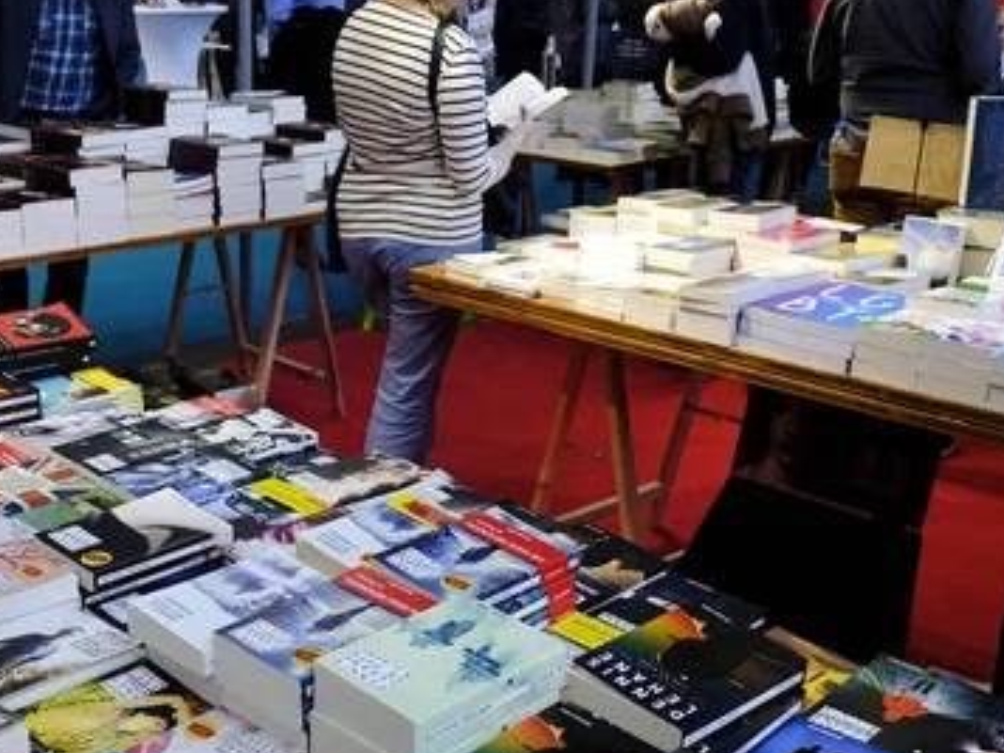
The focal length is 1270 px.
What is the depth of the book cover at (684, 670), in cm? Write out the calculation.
Opposite edges: (564, 696), (804, 662)
Physical span: about 28.1 cm
Apparent span = sqrt((804 - 564)^2 + (696 - 662)^2) = 242 px
Distance = focal length * physical span / apparent span = 1270 * 28.1 / 242 = 147.5 cm
